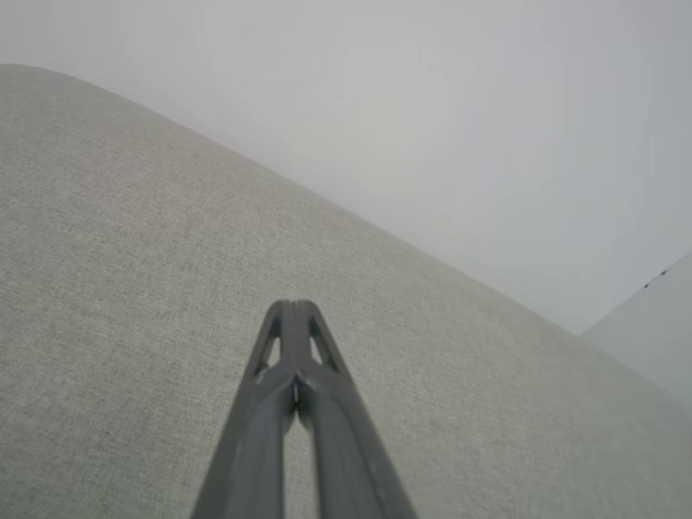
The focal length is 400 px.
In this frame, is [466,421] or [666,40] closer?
[466,421]

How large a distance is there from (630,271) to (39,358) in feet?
2.992

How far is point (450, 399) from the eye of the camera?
11.58 inches

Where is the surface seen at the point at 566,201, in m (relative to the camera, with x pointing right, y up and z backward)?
(0.357, 0.095, -0.701)

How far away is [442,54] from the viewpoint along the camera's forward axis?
551 millimetres

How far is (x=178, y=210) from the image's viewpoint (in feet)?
0.966

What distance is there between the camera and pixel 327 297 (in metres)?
0.306

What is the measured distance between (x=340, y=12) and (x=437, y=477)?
1.719 feet

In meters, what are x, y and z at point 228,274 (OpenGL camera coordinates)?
(-0.081, -0.011, -0.268)

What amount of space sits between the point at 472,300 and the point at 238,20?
455 mm

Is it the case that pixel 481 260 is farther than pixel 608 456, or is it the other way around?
pixel 481 260

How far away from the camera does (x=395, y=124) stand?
604mm

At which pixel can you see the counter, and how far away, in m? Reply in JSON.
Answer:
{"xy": [19, 295], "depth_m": 0.180}

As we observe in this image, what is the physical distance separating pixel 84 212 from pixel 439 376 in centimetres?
27.4

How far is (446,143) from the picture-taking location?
24.69 inches

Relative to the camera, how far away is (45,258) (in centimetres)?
20.3

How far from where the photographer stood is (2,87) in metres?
0.313

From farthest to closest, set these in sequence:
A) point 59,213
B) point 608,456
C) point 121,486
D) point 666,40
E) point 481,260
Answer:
point 481,260 > point 666,40 > point 608,456 > point 59,213 > point 121,486
